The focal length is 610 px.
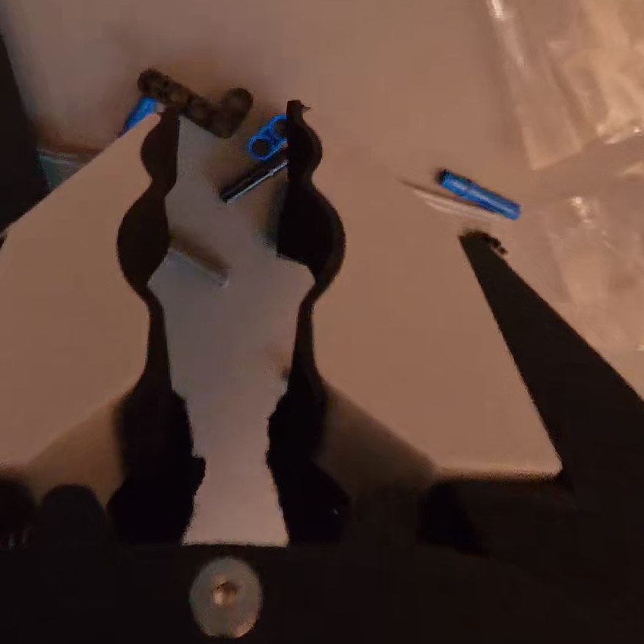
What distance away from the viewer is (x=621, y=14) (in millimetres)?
166

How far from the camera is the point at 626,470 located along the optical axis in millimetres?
74

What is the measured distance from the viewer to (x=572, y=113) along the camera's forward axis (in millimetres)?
175

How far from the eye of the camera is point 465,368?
0.263 ft

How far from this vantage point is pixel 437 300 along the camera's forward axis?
0.288ft

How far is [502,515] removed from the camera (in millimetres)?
69

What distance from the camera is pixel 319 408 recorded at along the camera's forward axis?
0.077 m

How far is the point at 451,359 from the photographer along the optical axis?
0.081 meters

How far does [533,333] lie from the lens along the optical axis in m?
0.086
